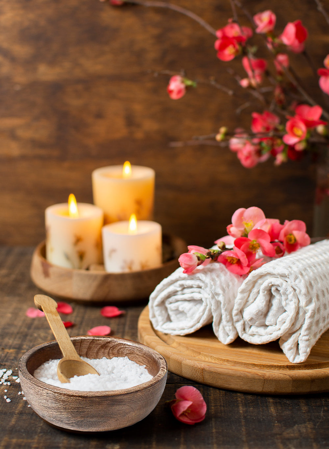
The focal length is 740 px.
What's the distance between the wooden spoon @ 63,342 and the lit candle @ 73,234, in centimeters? I'd say 27.3 cm.
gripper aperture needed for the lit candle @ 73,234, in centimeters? Around 7.3 cm, I'd say.
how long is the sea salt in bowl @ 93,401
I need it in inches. Roughly 5.0 in at its longest.
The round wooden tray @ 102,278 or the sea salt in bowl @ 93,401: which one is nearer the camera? The sea salt in bowl, it seems.
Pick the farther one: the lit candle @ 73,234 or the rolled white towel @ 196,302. The lit candle is further.
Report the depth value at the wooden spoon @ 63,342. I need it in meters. The camera is 0.726 m from the wooden spoon @ 63,342.
